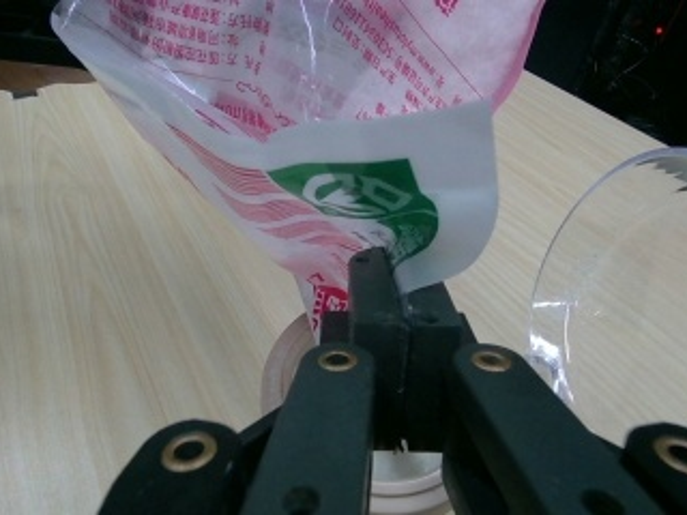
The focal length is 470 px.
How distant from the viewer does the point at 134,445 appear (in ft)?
0.747

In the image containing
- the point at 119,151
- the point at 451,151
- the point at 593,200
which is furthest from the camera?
the point at 119,151

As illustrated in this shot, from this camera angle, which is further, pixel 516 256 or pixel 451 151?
pixel 516 256

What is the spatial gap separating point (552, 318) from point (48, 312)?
0.276 metres

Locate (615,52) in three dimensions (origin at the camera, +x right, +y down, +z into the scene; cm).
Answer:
(100.4, -75.9, 170.3)

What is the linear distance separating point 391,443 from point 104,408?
0.682 feet

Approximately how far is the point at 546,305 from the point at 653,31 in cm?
208.9

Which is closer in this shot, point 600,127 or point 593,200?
point 593,200

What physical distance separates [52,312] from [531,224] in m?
0.339

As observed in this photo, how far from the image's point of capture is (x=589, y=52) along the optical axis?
1.480 meters

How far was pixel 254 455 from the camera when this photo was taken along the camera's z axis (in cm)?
6.9

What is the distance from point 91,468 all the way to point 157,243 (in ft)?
0.502

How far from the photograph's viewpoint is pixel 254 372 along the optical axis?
0.260 meters

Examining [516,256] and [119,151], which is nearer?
[516,256]

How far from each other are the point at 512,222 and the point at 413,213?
29.7cm

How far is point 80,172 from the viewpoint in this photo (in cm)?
37.4

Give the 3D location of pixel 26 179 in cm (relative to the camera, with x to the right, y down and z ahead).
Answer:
(-24.9, -6.2, 36.6)

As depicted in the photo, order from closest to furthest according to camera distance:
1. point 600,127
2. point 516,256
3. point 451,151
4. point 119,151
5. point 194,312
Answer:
point 451,151 < point 194,312 < point 516,256 < point 119,151 < point 600,127

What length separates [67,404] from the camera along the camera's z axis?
24.0cm

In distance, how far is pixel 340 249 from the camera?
0.127 m

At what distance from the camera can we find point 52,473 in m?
0.217

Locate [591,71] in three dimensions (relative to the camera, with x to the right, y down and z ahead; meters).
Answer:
(0.879, -0.659, 1.636)

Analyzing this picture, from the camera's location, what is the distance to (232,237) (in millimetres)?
335
